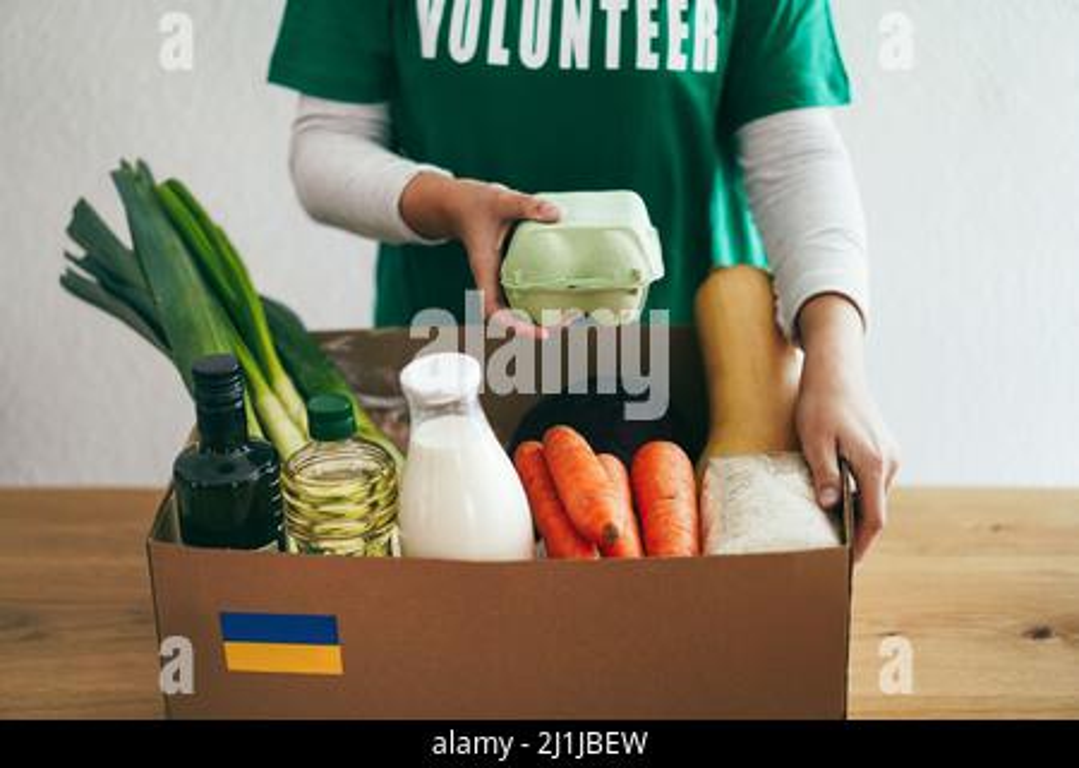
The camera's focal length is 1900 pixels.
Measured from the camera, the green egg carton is 1.35 metres away.
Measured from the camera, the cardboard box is 1.14 metres away.
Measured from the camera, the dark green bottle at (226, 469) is 1.17 metres away.
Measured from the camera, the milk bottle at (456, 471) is 1.20 metres away.
